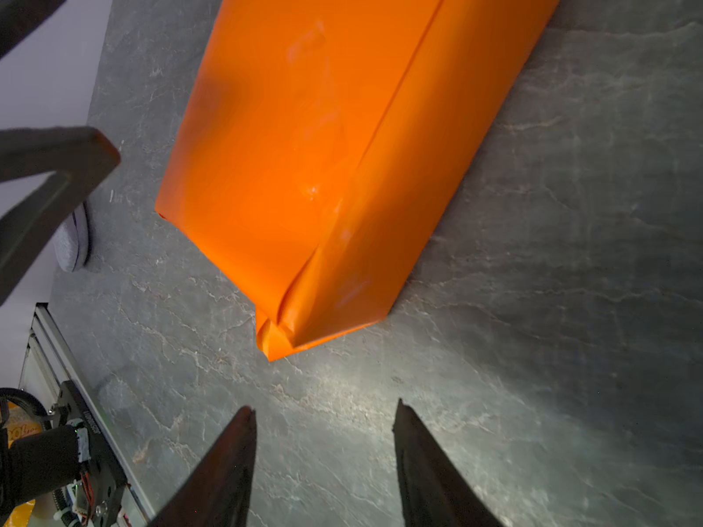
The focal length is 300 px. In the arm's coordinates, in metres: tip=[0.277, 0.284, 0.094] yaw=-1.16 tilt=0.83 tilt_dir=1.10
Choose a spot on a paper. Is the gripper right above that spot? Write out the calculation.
Paper: at (309, 150)
Spot straight below the gripper: (407, 370)
Offset right in the picture ≈ -0.004 m
Offset up in the picture ≈ 0.087 m
Picture right, in the arm's axes = (cos(yaw), sin(yaw)) = (cos(-1.16), sin(-1.16)) = (0.399, -0.917)
Picture up, in the arm's axes = (-sin(yaw), cos(yaw)) = (0.917, 0.399)
Move = offset right · picture right + offset up · picture up = -0.004 · (0.399, -0.917) + 0.087 · (0.917, 0.399) = (0.078, 0.038) m
New position = tip + move = (0.277, 0.284) + (0.078, 0.038) = (0.355, 0.322) m
Length of the move = √(0.078² + 0.038²) = 0.087 m
Lined up (within 0.02 m)? 0.087 ≥ 0.02, so no
